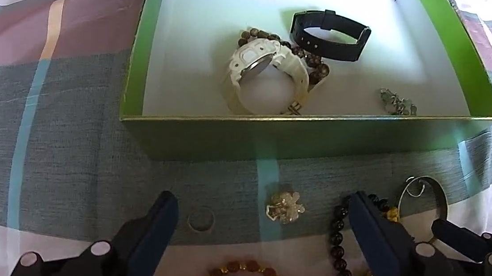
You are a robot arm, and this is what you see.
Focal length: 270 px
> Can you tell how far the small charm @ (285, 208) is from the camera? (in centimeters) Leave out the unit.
17.3
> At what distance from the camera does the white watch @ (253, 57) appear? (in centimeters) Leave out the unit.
18.0
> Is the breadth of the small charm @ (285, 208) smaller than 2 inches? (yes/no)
yes
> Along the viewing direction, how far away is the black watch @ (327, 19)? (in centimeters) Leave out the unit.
24.6
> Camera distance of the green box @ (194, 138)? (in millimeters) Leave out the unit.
142
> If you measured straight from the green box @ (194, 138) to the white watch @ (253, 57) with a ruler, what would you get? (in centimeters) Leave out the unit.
7.1
